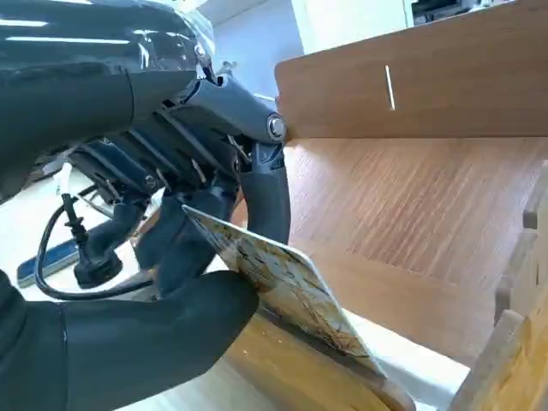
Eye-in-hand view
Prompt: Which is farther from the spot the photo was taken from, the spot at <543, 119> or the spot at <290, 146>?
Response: the spot at <290, 146>

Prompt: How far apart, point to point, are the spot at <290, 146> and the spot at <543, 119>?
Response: 16.1 centimeters

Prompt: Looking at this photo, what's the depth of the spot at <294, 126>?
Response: 29.0 centimeters

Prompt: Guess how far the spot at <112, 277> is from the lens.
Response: 28.6 centimeters

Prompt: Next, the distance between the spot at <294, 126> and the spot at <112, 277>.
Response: 18.9 centimeters

